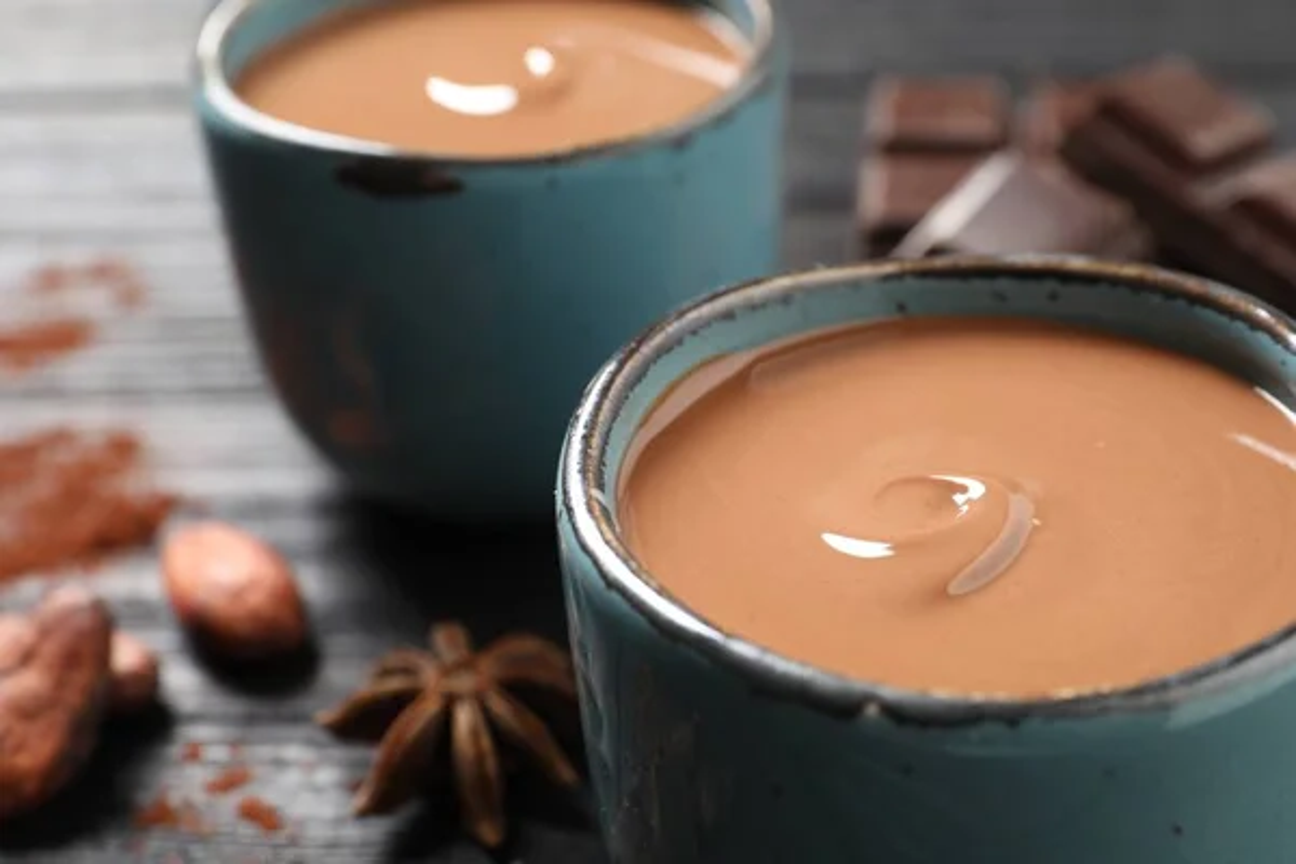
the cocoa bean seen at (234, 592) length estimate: 0.8 inches.
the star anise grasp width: 1.1 inches.
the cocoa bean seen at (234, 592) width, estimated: 0.5 inches.
